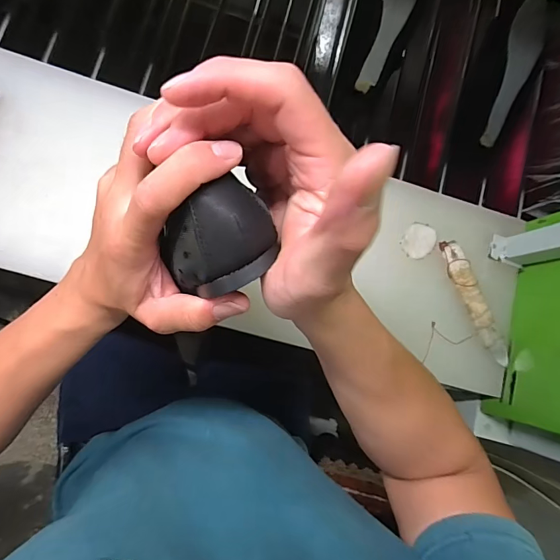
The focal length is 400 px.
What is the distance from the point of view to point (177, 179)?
18.1cm

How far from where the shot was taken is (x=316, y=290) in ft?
0.583

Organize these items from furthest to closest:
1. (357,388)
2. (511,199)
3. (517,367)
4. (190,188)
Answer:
(511,199) > (517,367) > (357,388) > (190,188)

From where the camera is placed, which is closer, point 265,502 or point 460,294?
point 265,502

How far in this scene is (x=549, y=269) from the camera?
1.630ft

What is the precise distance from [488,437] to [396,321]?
0.207 m

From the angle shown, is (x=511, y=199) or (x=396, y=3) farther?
(x=511, y=199)

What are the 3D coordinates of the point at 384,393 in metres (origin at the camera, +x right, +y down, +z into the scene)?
(0.072, 0.079, 0.284)

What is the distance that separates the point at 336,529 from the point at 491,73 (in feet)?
2.113

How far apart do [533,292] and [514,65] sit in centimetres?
32.1

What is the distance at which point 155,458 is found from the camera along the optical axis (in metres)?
0.387

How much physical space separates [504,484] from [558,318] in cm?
149.8

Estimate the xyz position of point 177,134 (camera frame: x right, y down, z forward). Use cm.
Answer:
(-4.9, -7.0, 18.5)

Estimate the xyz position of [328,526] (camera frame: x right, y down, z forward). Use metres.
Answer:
(0.033, 0.174, 0.285)

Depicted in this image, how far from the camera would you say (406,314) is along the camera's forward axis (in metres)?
0.503

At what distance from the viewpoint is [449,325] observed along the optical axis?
20.23 inches

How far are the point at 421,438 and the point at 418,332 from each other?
194 mm

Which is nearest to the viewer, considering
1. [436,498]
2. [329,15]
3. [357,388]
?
[357,388]

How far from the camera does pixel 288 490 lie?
31.5 cm

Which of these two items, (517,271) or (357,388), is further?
(517,271)

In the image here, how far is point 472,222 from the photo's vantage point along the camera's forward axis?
1.765ft

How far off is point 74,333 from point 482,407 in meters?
0.508

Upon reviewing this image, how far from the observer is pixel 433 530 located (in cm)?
30.0
